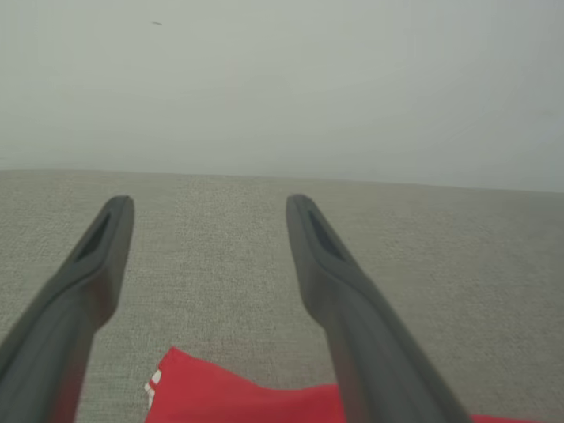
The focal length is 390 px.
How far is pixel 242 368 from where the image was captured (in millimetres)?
254

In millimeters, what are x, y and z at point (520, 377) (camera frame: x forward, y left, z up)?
(283, -155, -108)

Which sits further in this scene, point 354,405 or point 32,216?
point 32,216

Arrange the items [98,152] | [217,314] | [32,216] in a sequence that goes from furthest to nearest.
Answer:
[98,152] → [32,216] → [217,314]

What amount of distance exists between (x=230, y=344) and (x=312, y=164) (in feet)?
1.482

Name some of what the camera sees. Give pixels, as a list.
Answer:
- red cloth [226, 413]

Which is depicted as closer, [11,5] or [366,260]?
[366,260]

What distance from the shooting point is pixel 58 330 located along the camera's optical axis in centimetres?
6.2

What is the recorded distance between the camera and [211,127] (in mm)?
615

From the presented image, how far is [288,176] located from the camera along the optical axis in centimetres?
68.1

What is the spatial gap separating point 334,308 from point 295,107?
0.569 metres

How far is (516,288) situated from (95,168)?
59.3 cm

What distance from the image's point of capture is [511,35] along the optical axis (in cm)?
61.1

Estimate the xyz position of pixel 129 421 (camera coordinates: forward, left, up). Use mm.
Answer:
(216, 85, -118)

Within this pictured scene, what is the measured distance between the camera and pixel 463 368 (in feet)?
0.920

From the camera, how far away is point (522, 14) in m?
0.596

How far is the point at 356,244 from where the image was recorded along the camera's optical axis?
0.380 meters

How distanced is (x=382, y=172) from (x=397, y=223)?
0.973 ft
